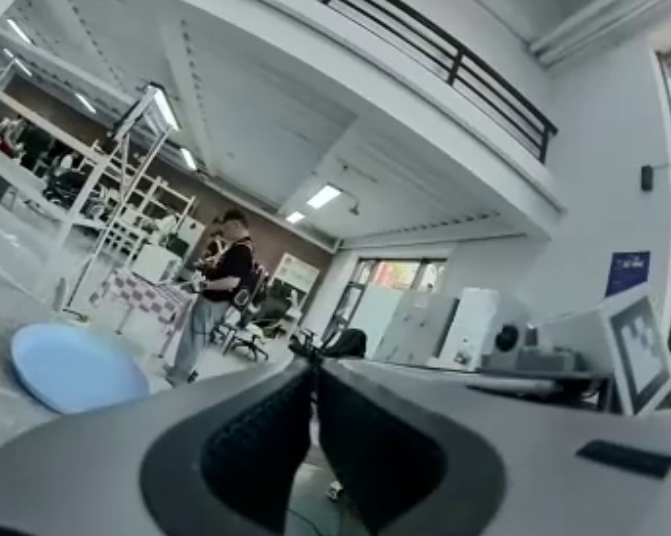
<question>What's the camera depth reading for the spot at pixel <341, 263>?</question>
<answer>18.1 ft</answer>
<question>Report the depth value at the spot at pixel <542, 92>.</question>
<answer>9.0 ft</answer>
<question>How far off is the spot at pixel <411, 32> from whoever took this picture?</question>
<answer>6.9 ft</answer>
<question>Find the depth of the spot at pixel <200, 49>.</question>
<answer>7.3 ft</answer>
<question>The spot at pixel <163, 370> is how far from the camera?</question>
<answer>8.0 ft</answer>
